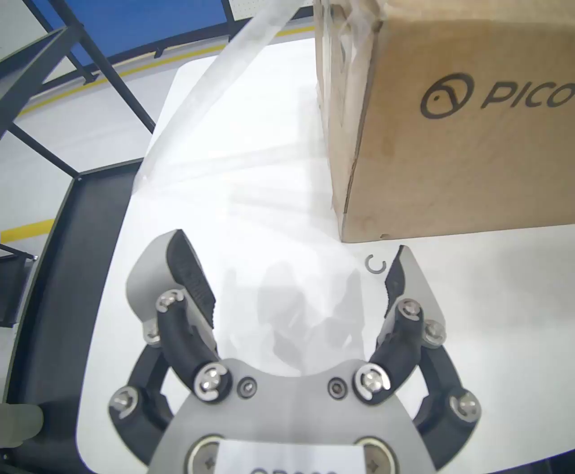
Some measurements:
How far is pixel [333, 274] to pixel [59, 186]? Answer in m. 1.911
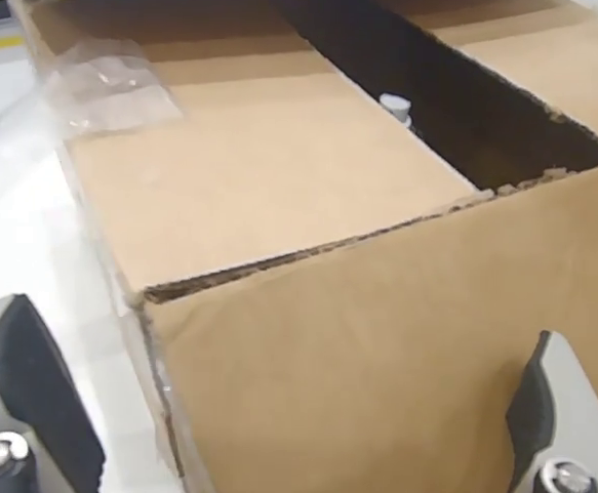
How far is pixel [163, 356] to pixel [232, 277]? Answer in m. 0.026
